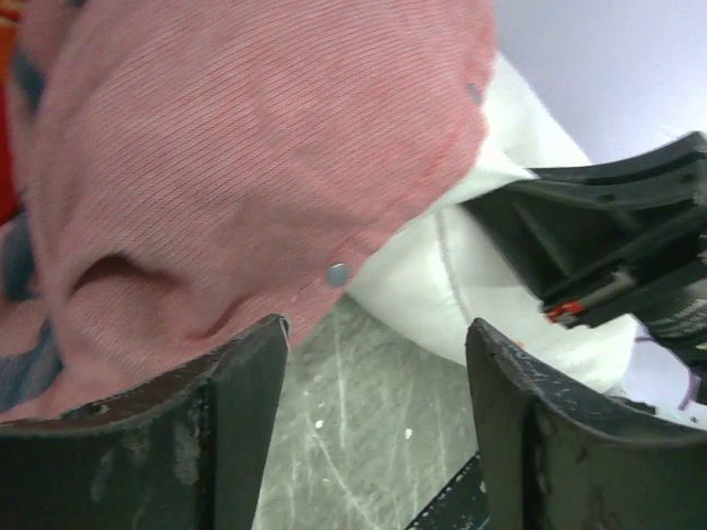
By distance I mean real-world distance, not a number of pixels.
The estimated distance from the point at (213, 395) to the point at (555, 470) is 2in.
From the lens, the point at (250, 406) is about 4in away.
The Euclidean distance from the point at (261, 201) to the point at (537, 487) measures 5in.
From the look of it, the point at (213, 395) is 4in from the camera.
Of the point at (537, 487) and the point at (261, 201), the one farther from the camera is the point at (261, 201).
